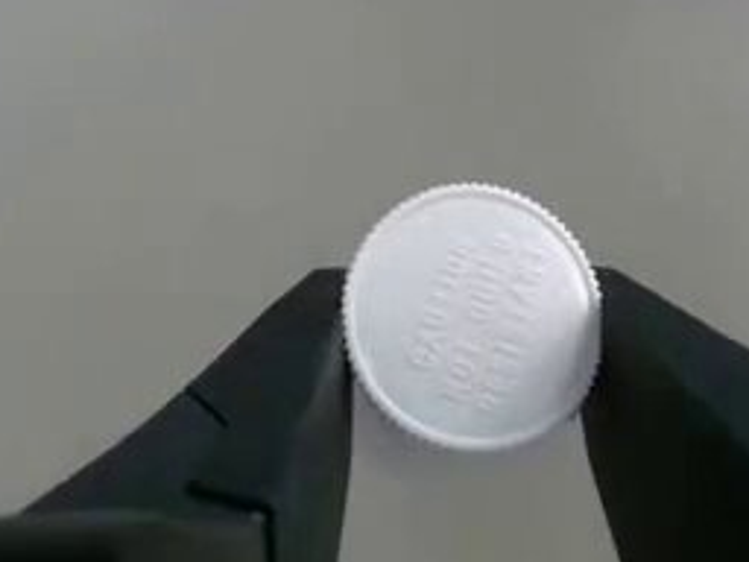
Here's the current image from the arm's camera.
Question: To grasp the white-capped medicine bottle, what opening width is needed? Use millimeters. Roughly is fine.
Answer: 25 mm

